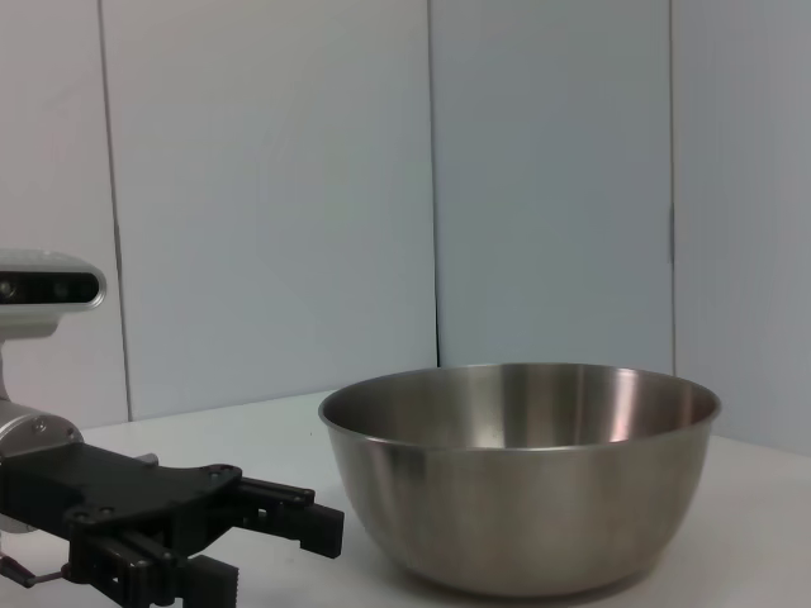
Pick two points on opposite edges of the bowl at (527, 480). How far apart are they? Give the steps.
Physical size ≈ 17.7 cm
Edges: (342, 480), (698, 480)
Size in the image = 698 − 342 = 356 px
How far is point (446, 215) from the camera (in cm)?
98.9
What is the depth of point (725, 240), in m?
0.644
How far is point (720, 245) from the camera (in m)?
0.649
